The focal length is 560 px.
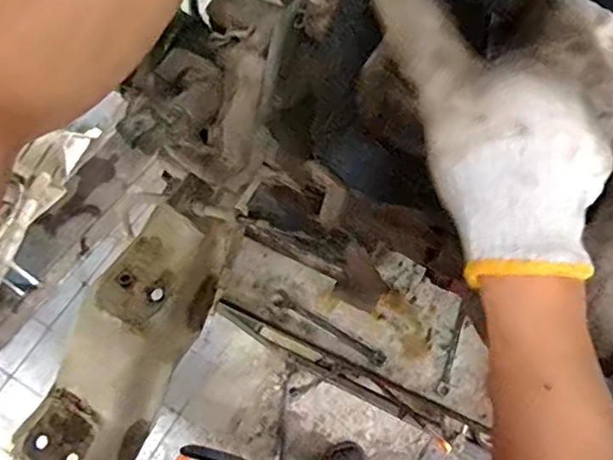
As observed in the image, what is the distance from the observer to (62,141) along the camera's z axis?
1.754 meters

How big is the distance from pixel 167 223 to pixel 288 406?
99.1 cm

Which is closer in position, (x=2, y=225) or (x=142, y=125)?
(x=142, y=125)

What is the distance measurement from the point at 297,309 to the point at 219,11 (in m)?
0.373

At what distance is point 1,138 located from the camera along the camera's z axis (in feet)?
1.093

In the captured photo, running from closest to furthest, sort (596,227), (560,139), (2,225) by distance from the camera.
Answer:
(560,139) < (596,227) < (2,225)

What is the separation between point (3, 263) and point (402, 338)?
1.375m

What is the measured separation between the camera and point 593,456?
236 mm

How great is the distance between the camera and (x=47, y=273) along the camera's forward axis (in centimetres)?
176.1

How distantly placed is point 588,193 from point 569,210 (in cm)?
1.6

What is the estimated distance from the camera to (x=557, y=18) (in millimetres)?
235

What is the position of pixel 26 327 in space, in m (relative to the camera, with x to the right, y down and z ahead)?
(-0.790, 0.286, 1.719)

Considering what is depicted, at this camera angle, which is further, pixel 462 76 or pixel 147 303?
pixel 147 303

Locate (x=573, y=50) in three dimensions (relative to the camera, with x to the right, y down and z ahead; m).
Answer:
(0.116, -0.078, 0.232)

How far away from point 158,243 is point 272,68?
28.2 centimetres

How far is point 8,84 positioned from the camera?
12.79 inches

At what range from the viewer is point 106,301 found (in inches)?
25.14

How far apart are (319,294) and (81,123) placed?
1354 mm

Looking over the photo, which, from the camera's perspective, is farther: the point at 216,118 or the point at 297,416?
the point at 297,416

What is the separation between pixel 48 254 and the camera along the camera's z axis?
71.52 inches

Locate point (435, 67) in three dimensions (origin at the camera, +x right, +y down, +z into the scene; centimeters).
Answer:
(5.9, -7.3, 25.0)

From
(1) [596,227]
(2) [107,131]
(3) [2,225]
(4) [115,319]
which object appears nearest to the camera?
(1) [596,227]

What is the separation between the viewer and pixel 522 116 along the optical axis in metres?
0.227
